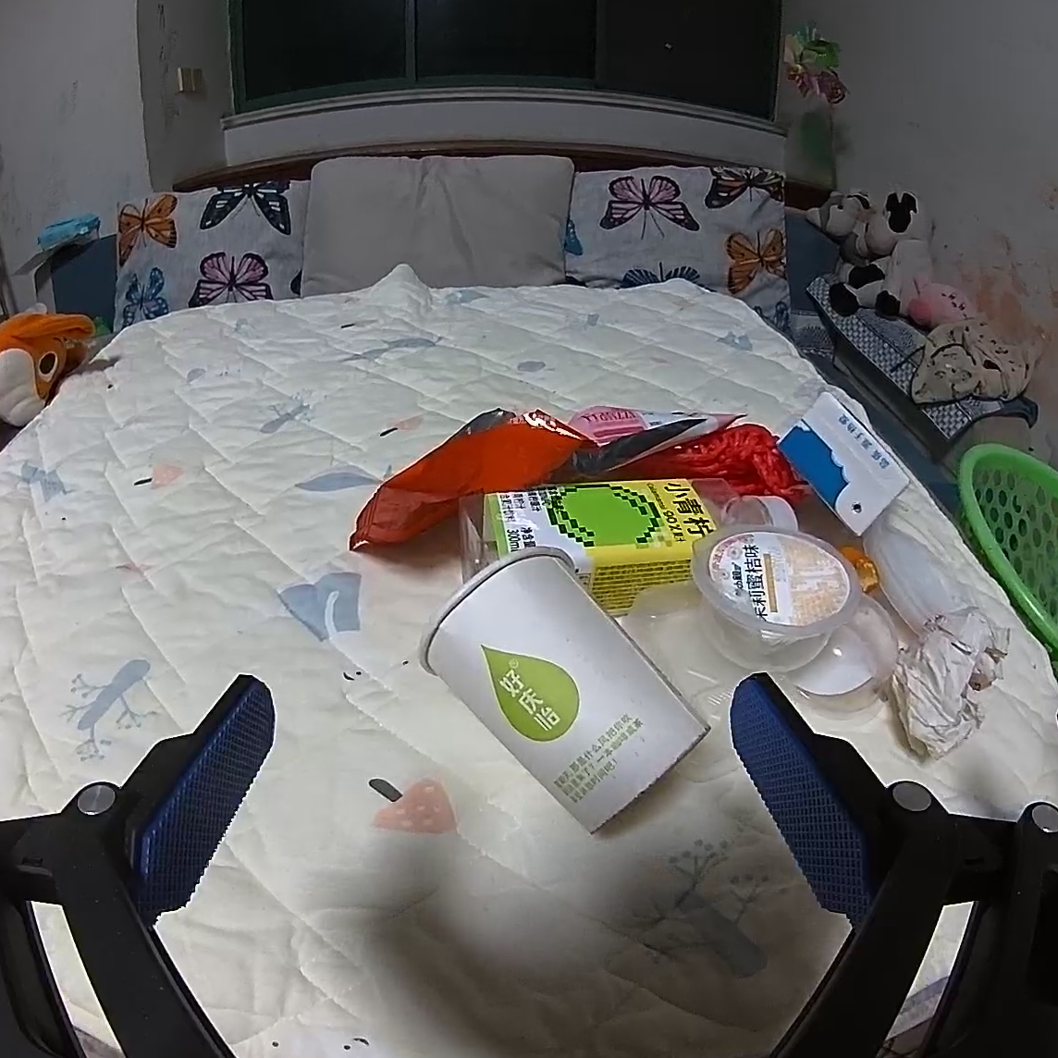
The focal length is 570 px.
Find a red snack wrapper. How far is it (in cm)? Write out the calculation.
Position in the image: (506, 456)
Edges: (360, 513), (567, 425)
Size in the image = sqrt((567 - 360)^2 + (513 - 425)^2) = 225 px
Physical size ≈ 9.4 cm
Depth = focal length * physical size / size in the image = 570 * 9.4 / 225 = 23.8 cm
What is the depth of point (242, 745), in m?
0.09
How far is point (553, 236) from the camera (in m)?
1.12
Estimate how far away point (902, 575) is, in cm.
22.8
